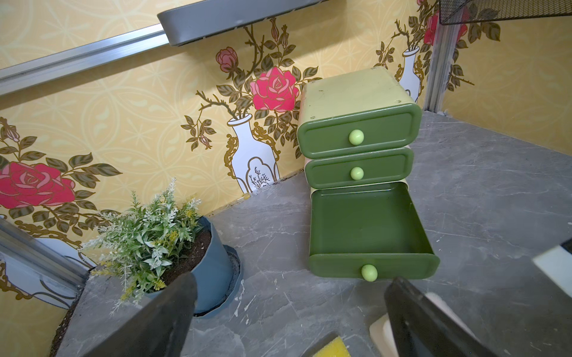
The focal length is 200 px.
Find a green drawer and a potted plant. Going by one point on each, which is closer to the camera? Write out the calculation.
Green drawer: at (384, 165), depth ≈ 35.4 cm
Potted plant: at (161, 242), depth ≈ 28.2 cm
Comparison: 28.2 < 35.4
Closer to the camera: potted plant
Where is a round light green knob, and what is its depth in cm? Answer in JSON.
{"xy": [356, 135], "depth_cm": 32.8}
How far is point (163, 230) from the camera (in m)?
0.29
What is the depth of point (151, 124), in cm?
44.0
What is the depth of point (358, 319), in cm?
31.0
